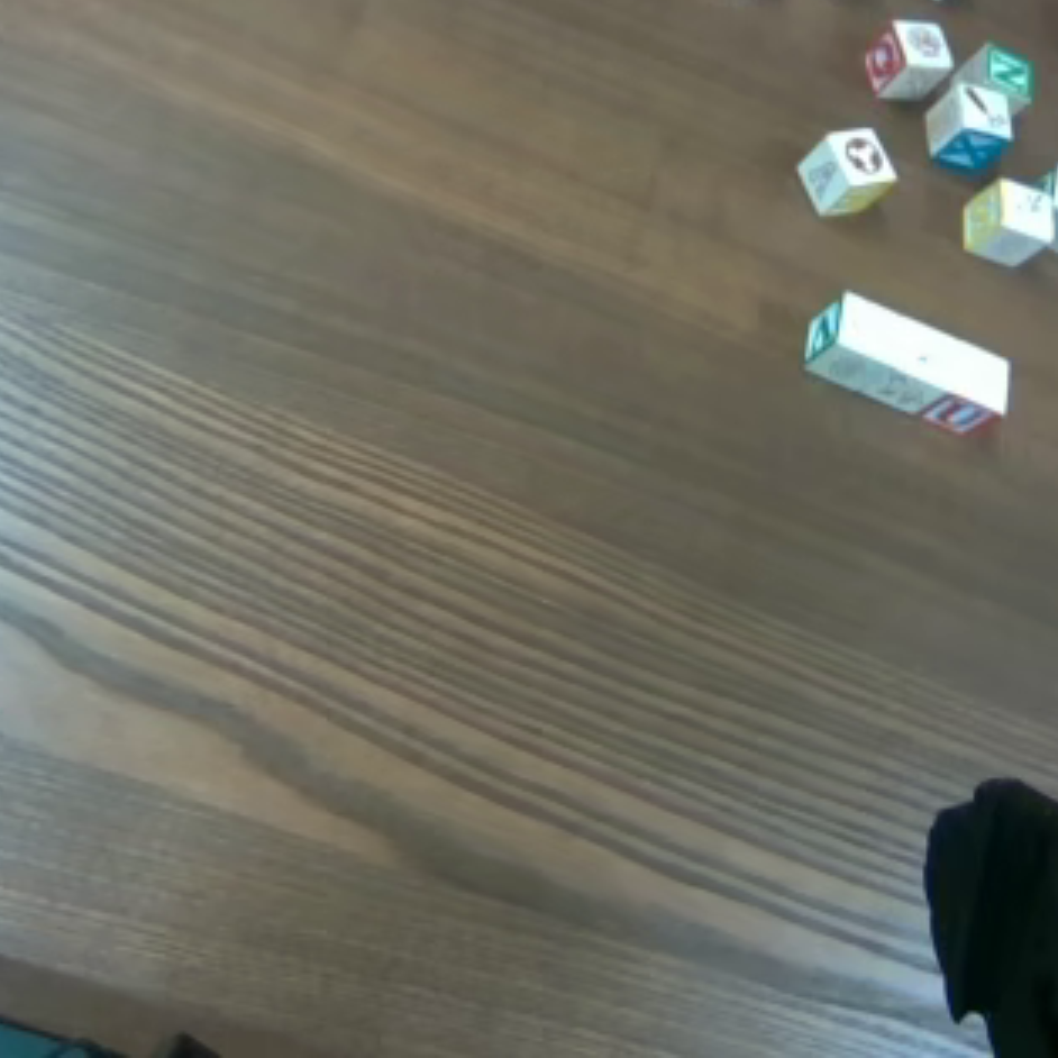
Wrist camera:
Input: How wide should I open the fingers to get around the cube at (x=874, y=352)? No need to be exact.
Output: Approximately 38 millimeters
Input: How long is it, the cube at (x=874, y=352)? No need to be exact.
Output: Approximately 97 millimeters
